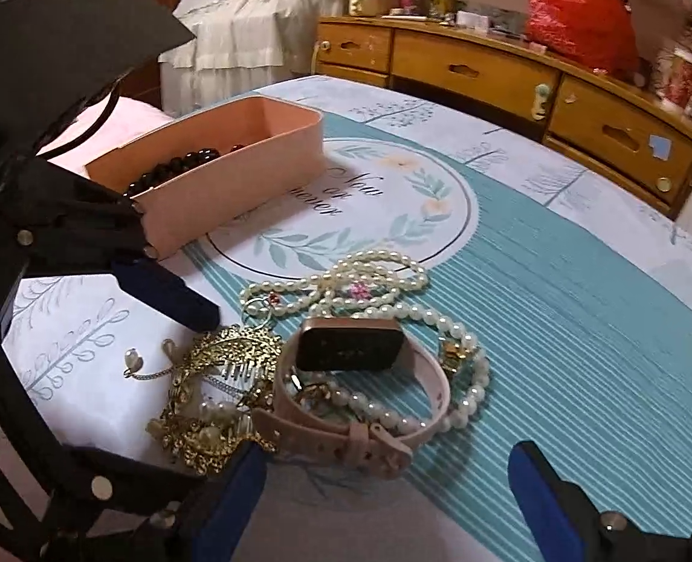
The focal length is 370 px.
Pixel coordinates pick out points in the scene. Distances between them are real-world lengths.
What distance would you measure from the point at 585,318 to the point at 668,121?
2.180ft

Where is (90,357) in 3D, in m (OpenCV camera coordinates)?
(-0.144, 0.035, 0.168)

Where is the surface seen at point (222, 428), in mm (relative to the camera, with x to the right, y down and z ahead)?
(-52, 58, 136)

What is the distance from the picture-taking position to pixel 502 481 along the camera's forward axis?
11.9cm

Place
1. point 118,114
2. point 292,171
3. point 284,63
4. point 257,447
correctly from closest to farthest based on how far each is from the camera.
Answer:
point 257,447
point 292,171
point 118,114
point 284,63

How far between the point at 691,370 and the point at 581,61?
3.014 feet

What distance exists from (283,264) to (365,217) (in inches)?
2.58

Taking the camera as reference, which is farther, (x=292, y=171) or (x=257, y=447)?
(x=292, y=171)

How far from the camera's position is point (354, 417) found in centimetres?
14.2

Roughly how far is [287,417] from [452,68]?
978mm

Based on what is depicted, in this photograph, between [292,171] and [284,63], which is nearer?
[292,171]

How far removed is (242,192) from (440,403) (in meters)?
0.188

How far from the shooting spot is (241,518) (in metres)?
0.085

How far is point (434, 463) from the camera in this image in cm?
12.7

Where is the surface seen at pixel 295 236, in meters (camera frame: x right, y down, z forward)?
(-0.032, -0.028, 0.229)

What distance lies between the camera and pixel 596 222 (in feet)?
0.826

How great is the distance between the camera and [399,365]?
0.157 m

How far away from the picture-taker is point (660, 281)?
0.670ft

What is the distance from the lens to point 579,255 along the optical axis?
219mm

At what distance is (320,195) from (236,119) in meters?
0.144

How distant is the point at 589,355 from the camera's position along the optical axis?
0.160 metres

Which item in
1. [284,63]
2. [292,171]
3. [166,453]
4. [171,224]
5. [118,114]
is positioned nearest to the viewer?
[166,453]

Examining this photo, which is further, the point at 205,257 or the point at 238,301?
the point at 205,257
